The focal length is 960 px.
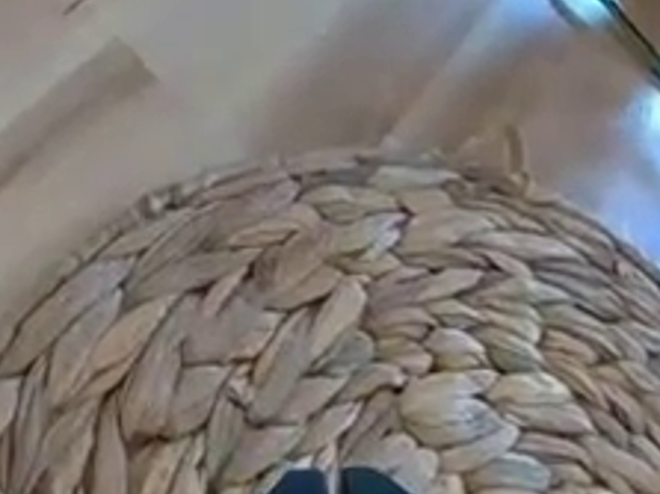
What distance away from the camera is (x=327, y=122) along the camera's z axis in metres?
0.334

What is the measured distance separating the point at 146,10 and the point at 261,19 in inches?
1.80

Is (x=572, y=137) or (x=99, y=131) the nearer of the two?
(x=99, y=131)

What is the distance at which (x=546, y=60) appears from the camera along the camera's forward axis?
422 millimetres

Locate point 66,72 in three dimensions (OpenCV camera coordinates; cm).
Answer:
(-7.8, -5.1, 28.2)

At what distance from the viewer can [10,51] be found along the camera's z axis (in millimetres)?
274

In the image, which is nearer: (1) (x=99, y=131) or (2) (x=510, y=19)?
(1) (x=99, y=131)

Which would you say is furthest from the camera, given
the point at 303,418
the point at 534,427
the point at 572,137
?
the point at 572,137

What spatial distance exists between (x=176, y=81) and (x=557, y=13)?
0.207 metres

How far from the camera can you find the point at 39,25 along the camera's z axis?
0.928 ft

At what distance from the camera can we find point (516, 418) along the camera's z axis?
0.320 meters

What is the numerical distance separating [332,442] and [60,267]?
92mm

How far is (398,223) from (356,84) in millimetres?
60

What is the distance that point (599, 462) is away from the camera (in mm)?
329

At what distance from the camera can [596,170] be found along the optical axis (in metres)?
0.409

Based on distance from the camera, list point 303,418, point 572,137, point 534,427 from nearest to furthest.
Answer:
point 303,418 < point 534,427 < point 572,137

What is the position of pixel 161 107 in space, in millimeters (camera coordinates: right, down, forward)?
(-52, -42, 296)

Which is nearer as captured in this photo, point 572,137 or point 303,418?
point 303,418

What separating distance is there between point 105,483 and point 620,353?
0.207 metres

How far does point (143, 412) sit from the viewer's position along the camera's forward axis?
0.813 feet

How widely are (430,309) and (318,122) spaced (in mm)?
74

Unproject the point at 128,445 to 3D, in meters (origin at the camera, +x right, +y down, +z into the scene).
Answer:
(-0.052, 0.051, 0.242)

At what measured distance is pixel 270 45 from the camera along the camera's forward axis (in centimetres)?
33.5
